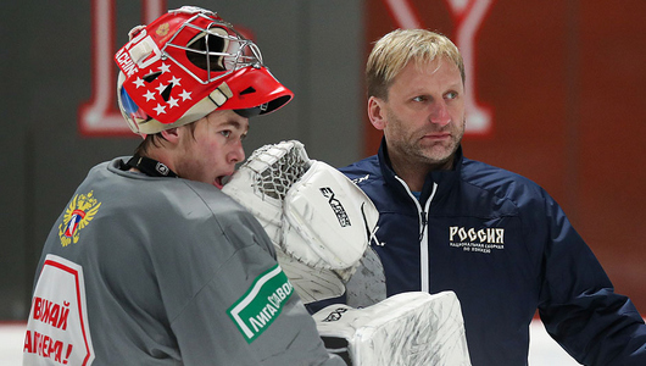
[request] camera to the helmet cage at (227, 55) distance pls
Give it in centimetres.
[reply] about 181.0 centimetres
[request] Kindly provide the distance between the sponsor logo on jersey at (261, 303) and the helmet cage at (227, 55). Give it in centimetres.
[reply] about 42.8 centimetres
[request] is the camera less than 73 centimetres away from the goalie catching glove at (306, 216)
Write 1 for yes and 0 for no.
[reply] 0
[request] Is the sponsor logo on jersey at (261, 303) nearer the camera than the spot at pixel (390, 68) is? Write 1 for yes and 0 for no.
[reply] 1
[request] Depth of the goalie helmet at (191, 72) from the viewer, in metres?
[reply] about 1.779 metres
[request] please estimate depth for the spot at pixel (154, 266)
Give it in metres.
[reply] about 1.662 metres
